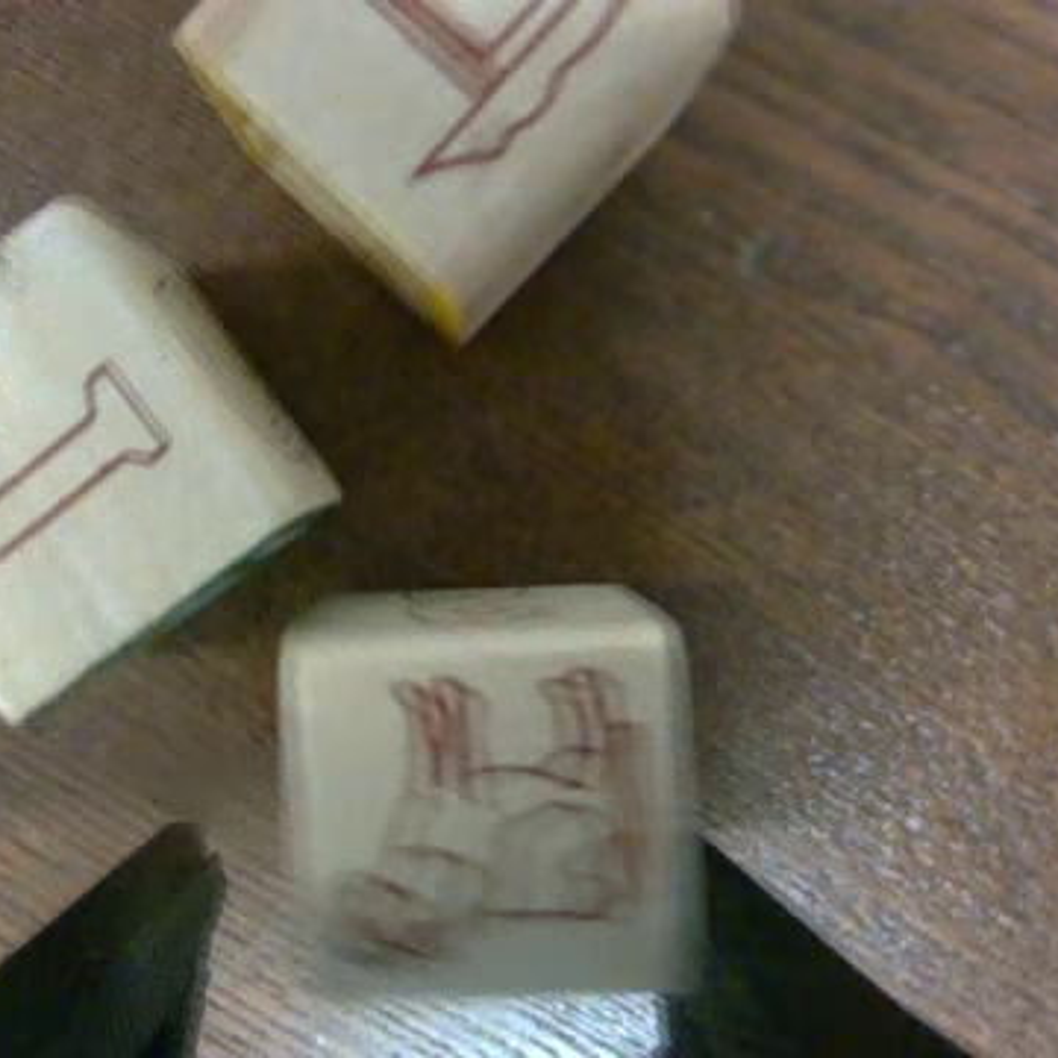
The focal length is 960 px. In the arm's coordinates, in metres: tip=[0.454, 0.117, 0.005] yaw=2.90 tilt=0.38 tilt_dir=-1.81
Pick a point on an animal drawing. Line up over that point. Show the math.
Animal drawing: pixel (495, 780)
Spot straight below the gripper: (424, 876)
Error right in the image ≈ 0.005 m
Error up in the image ≈ 0.016 m
Image right, in the arm's axes = (cos(yaw), sin(yaw)) = (cos(2.90), sin(2.90)) = (-0.971, 0.239)
Image up, in the arm's axes = (-sin(yaw), cos(yaw)) = (-0.239, -0.971)
Move = error right · image right + error up · image up = 0.005 · (-0.971, 0.239) + 0.016 · (-0.239, -0.971) = (-0.009, -0.014) m
Target = tip + move = (0.454, 0.117) + (-0.009, -0.014) = (0.445, 0.103) m
Distance to move = √((-0.009)² + (-0.014)²) = 0.017 m
Lined up before the move (within 0.02 m)? 0.017 < 0.02, so yes
